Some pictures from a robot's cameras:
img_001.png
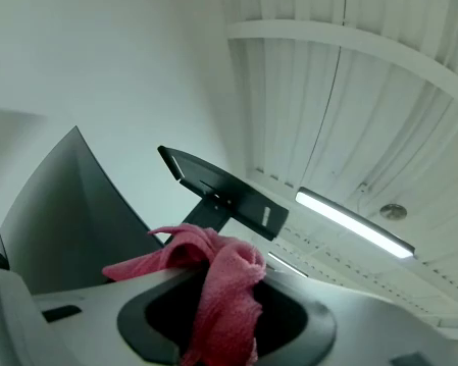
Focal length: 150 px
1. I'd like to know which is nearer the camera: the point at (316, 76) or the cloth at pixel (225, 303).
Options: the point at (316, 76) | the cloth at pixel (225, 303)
the cloth at pixel (225, 303)
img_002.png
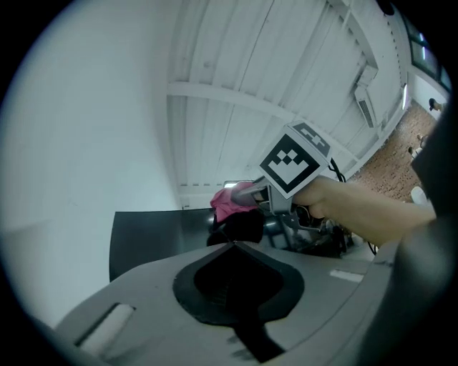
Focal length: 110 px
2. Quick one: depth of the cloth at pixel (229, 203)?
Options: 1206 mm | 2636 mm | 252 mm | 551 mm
252 mm
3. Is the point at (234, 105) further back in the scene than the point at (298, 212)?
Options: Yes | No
Yes
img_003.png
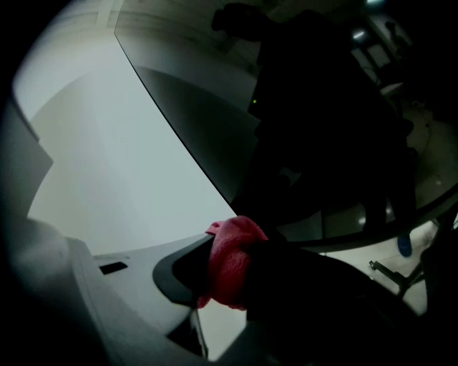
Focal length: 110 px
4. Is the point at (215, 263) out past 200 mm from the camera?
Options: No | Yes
No
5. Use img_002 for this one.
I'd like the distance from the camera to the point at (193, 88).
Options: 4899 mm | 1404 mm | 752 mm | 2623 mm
752 mm
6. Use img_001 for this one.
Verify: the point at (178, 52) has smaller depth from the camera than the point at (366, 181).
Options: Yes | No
Yes
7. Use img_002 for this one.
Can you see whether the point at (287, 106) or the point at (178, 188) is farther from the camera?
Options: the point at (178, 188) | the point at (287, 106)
the point at (178, 188)
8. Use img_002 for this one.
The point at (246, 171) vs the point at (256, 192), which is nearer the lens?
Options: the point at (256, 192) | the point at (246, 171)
the point at (256, 192)
